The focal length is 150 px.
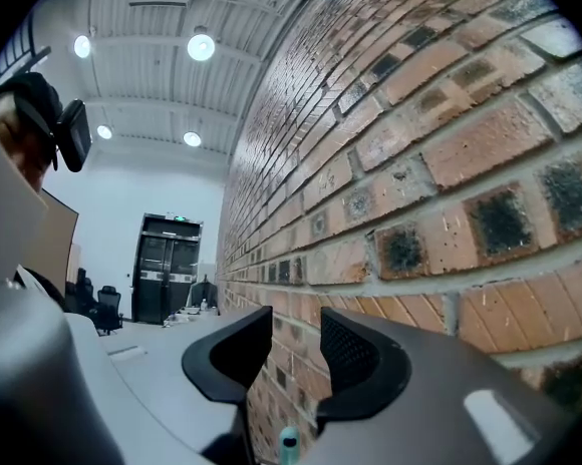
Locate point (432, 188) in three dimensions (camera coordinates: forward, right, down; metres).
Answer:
(0.093, 0.115, -0.036)

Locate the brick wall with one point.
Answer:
[455, 172]

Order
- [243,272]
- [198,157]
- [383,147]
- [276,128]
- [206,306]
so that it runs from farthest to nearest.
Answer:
[198,157] > [206,306] > [243,272] > [276,128] > [383,147]

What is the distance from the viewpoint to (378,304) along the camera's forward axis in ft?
0.406

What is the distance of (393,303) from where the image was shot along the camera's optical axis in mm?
111

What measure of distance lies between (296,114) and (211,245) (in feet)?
15.683

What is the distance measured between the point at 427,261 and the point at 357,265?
0.072 metres

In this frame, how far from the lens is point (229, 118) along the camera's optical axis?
3.730 m

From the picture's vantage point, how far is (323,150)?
235 mm

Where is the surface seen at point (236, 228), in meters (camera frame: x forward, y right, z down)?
(0.965, -0.359, -0.024)

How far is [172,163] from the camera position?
429.3cm

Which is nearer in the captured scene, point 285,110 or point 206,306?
point 285,110

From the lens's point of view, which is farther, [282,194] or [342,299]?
[282,194]

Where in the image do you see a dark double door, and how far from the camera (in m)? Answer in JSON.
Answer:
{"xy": [166, 267], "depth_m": 3.695}

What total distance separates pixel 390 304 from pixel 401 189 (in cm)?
10.6

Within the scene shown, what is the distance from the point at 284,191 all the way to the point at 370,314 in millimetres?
303

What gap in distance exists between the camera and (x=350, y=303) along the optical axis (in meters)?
0.153

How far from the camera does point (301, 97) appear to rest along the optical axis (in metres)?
0.351

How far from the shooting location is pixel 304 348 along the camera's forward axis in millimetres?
208
